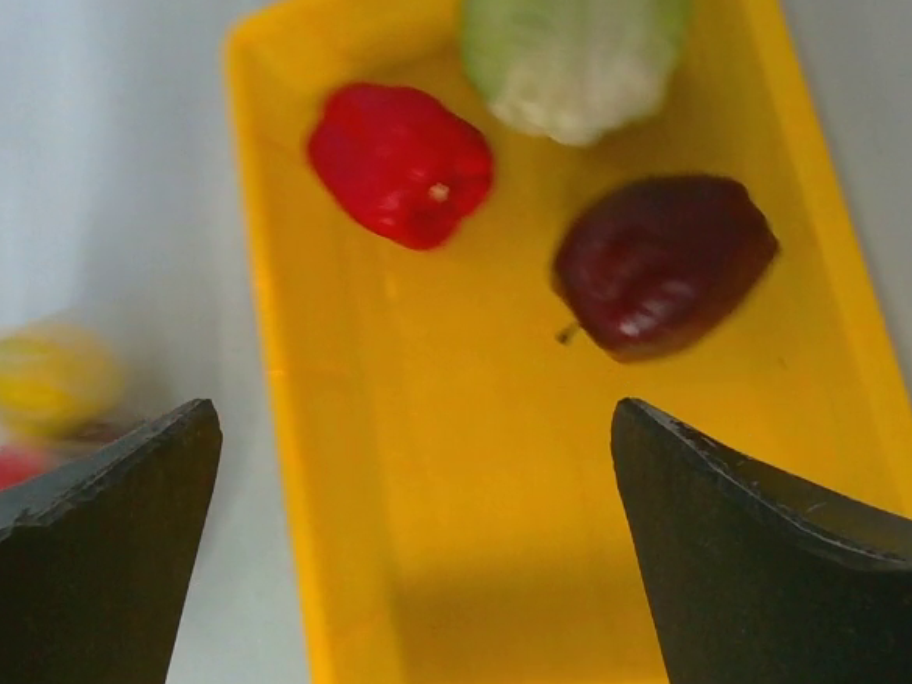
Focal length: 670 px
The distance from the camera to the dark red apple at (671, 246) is 0.250 m.
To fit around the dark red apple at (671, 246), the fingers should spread 0.078 m.
